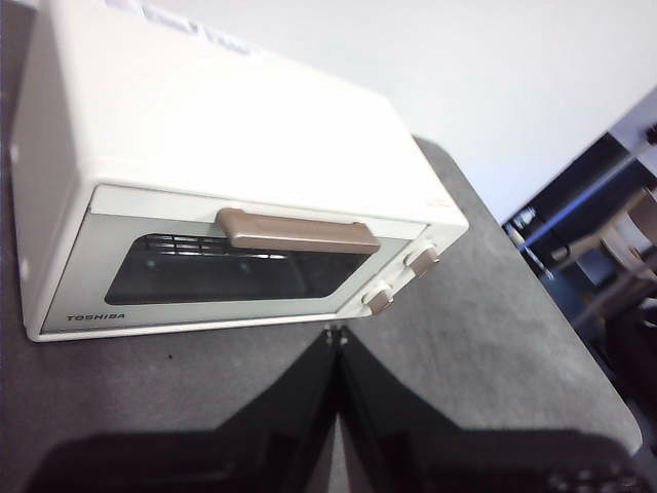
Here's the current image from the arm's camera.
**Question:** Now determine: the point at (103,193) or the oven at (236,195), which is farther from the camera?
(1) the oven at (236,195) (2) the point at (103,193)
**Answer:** (1)

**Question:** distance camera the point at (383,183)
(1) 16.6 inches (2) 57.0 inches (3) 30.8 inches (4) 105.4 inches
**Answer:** (1)

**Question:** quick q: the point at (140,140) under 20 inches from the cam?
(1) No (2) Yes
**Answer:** (2)

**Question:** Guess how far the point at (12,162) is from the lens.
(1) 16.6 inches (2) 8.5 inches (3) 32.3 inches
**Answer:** (1)

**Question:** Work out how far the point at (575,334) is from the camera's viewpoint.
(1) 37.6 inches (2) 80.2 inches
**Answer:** (1)

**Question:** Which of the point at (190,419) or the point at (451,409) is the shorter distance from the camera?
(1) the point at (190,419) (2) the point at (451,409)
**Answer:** (1)

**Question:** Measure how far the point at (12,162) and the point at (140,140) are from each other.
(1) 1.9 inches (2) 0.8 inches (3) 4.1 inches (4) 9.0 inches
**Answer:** (4)

